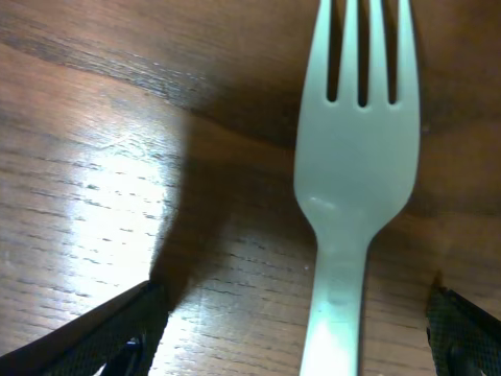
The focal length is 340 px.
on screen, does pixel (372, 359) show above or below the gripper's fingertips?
below
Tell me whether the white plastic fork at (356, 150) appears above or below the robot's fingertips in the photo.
above
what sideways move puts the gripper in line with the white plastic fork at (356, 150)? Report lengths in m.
right: 0.014 m
